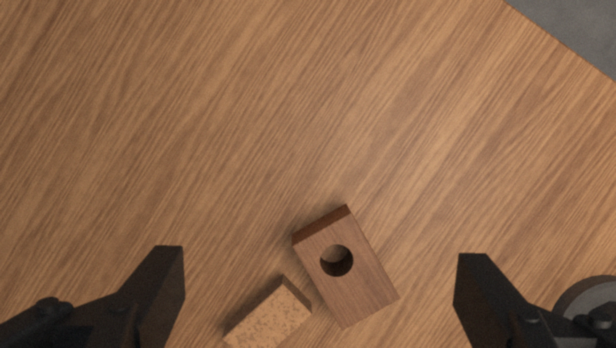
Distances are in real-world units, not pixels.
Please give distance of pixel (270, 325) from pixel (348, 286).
7 centimeters
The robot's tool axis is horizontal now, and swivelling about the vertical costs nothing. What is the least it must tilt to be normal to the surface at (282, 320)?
90°
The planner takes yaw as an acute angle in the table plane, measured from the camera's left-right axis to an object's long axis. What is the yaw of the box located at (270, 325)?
43°
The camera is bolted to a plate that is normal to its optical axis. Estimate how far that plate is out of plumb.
82°
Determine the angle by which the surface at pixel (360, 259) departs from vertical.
90°
